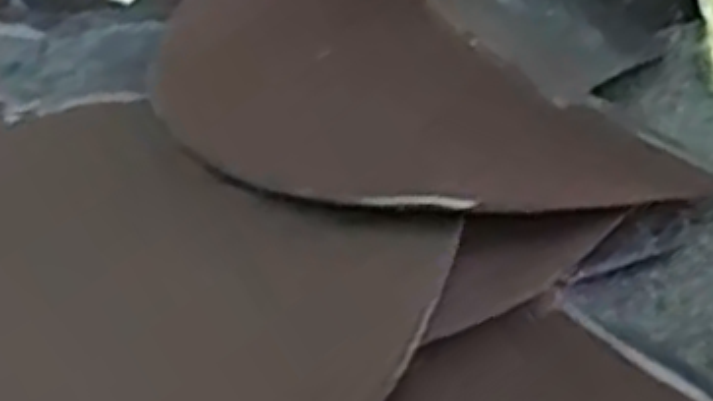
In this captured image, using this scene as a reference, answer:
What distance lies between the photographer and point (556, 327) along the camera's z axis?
0.397m

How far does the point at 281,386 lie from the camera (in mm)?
363

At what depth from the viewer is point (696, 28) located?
482mm

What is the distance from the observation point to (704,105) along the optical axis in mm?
465

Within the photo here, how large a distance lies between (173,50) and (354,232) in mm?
100

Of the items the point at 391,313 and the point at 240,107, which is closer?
the point at 391,313

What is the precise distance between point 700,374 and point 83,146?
20.8 cm

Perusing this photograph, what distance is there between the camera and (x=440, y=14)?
1.570 feet

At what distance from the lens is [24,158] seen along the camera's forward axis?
395mm

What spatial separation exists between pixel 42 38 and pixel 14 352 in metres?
0.130

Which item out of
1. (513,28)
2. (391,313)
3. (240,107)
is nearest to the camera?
(391,313)

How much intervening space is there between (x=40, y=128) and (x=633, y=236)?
19.8 centimetres

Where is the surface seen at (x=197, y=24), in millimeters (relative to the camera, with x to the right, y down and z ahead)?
(-57, -63, 447)

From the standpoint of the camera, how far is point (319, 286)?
14.86 inches

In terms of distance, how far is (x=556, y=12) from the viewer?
1.612 feet

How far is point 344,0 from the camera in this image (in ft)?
1.587

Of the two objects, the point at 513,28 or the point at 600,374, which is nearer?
the point at 600,374

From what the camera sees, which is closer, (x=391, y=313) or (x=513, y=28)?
(x=391, y=313)

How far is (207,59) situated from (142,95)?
0.029 m

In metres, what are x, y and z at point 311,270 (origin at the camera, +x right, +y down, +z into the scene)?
(-0.014, 0.021, 0.380)

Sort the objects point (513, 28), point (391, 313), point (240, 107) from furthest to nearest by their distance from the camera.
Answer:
1. point (513, 28)
2. point (240, 107)
3. point (391, 313)

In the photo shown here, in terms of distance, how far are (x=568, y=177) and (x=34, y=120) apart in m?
0.177

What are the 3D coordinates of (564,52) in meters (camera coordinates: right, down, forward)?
(0.079, -0.056, 0.471)
